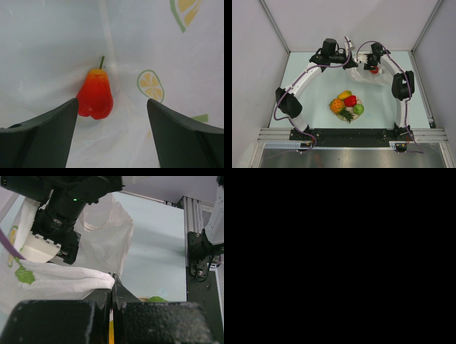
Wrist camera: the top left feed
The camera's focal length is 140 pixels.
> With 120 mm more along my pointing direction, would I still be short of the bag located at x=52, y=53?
no
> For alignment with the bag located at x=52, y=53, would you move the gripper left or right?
left
